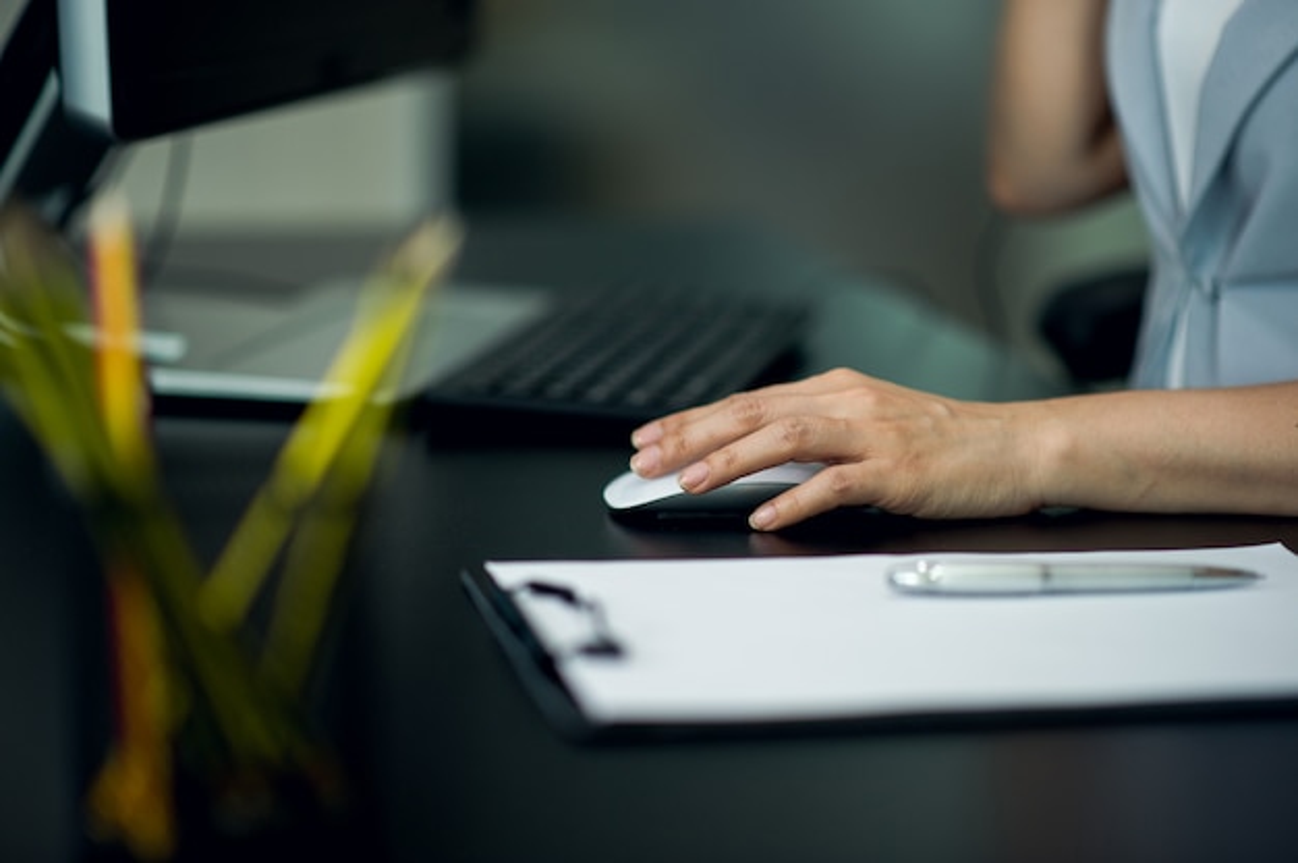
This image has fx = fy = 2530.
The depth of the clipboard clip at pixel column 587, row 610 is 90 centimeters.
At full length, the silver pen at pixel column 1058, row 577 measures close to 14 centimeters.
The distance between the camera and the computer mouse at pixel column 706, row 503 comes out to 105 centimeters.
